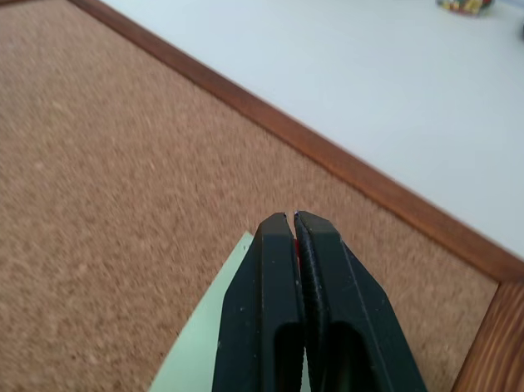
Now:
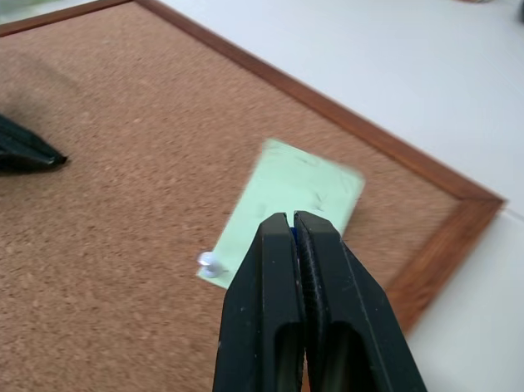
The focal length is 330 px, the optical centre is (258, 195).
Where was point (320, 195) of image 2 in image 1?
hidden
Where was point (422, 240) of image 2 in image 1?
[459, 359]
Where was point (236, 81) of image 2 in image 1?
[188, 105]
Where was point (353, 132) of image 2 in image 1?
[346, 179]
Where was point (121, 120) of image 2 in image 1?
[15, 165]
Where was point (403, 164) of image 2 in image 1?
[415, 226]
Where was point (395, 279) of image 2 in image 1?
out of view
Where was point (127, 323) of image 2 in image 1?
out of view
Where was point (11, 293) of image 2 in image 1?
out of view
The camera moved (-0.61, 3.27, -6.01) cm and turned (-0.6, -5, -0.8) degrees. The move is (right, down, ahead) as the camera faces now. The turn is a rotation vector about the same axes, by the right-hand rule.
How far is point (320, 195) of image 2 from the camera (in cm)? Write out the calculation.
Match in image 1: hidden, so can't triangulate
Depth ≈ 15.2 cm
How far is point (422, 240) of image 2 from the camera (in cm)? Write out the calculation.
Match in image 1: (459, 359)
Lens distortion: small
Without the rotation = (459, 359) rotated by (0.6, 5, 0.8) degrees = (497, 367)
Parallax in y = 367 - 240 = 127 px
Pixels from centre = 367 - 195 = 172 px
Depth = (focal length · move down - pixels from centre · move ahead) / parallax = (330 · 3.27 - 172 · (-6.01)) / 127 = (1079.1 - (-1033.72)) / 127 = 2112.82 / 127 = 16.6 cm
